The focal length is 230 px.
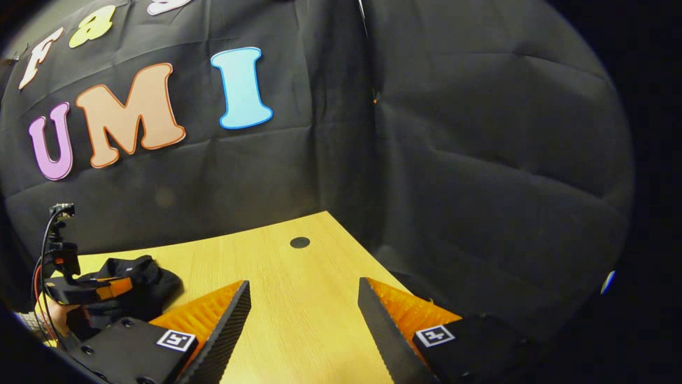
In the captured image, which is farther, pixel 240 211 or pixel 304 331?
pixel 240 211

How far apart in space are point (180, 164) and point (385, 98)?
0.776 m

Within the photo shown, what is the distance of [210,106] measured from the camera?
555 mm

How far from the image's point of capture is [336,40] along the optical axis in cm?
67.4

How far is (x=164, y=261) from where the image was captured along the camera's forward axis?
457mm

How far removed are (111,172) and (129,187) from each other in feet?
0.298

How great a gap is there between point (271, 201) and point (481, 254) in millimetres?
738

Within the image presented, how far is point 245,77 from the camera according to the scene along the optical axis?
57.6 cm

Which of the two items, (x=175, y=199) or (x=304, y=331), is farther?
(x=175, y=199)

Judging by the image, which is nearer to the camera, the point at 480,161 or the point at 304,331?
the point at 304,331

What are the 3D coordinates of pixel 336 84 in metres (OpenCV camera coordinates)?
(0.003, -0.420, 0.719)

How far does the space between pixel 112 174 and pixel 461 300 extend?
1339 millimetres

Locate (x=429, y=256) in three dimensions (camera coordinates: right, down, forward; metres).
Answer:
(0.362, 0.277, 0.835)

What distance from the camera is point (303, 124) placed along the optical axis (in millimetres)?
695

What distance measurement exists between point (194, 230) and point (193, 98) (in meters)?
0.474

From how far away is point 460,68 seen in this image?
1.856 feet

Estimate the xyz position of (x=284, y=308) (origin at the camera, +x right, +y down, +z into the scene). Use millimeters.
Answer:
(-91, 236, 352)

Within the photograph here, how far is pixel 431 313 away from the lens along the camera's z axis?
0.317 feet

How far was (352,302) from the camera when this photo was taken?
0.369m

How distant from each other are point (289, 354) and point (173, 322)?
0.279m

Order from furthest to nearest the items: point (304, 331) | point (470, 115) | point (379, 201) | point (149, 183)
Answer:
1. point (379, 201)
2. point (470, 115)
3. point (149, 183)
4. point (304, 331)

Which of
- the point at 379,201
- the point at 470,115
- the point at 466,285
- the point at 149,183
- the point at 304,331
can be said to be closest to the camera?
the point at 304,331

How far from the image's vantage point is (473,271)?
0.679m
